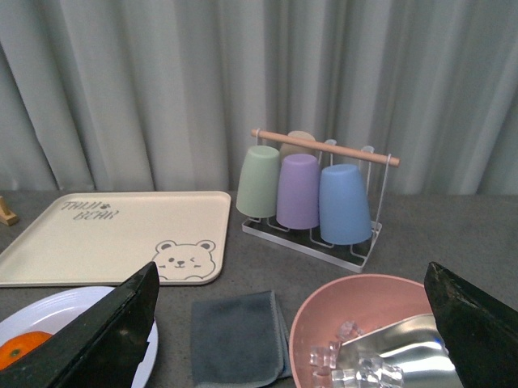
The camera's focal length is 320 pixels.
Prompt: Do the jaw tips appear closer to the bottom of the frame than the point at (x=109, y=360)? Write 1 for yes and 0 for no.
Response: 0

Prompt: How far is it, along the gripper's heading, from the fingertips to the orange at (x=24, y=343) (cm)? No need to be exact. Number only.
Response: 14

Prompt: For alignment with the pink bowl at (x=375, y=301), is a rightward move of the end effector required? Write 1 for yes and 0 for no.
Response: 1

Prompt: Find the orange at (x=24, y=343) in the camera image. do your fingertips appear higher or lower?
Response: higher

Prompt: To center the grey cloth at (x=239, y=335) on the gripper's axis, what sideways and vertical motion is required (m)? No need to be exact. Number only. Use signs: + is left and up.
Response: (+0.03, -0.28)

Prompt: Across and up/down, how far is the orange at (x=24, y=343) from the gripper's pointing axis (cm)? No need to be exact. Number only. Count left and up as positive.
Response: (+26, -24)

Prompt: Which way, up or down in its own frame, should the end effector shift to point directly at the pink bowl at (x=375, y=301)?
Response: down

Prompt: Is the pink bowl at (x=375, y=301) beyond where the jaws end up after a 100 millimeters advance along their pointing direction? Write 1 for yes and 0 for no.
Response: 1

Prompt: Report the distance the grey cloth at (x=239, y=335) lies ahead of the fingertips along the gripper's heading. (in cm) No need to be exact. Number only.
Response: 19

